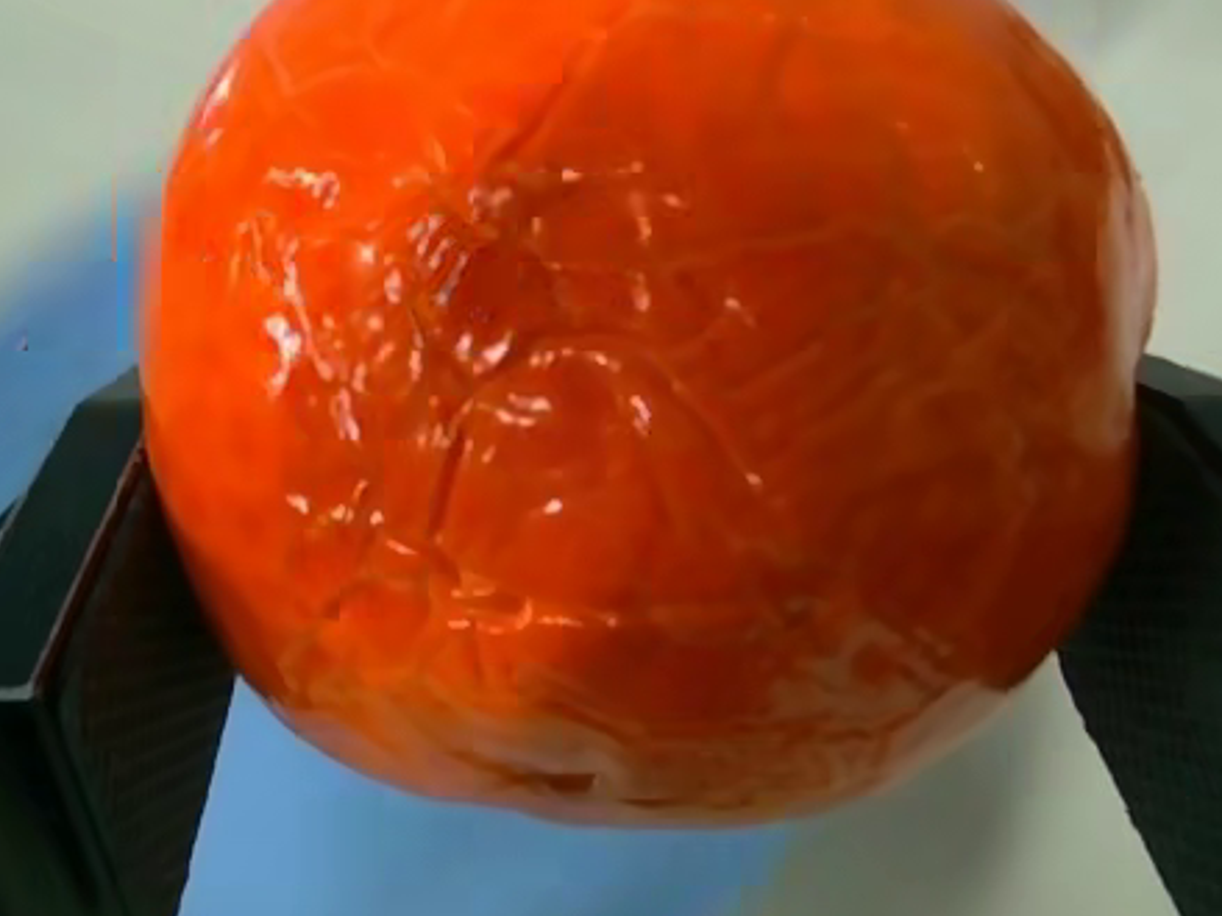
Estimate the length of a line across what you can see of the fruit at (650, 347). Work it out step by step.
Actual size ≈ 6.0 cm
Edges: (150, 297), (1130, 396)
Size in the image = √((1130 - 150)² + (396 - 297)²) = 985 px
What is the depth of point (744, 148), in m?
0.06
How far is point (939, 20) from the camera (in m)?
0.06
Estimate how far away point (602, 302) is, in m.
0.06
